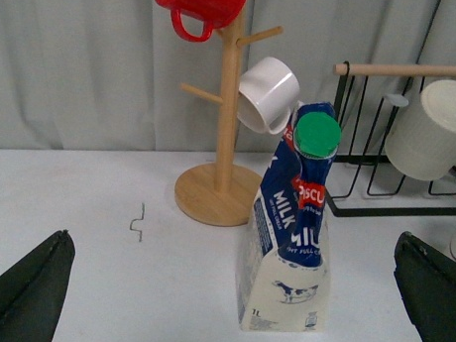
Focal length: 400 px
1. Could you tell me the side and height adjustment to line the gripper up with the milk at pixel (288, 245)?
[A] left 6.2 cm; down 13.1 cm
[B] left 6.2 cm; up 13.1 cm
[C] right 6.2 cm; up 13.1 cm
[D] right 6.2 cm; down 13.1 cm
[D] right 6.2 cm; down 13.1 cm
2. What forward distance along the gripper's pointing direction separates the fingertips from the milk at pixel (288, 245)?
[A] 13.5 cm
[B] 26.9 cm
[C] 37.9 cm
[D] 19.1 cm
[A] 13.5 cm
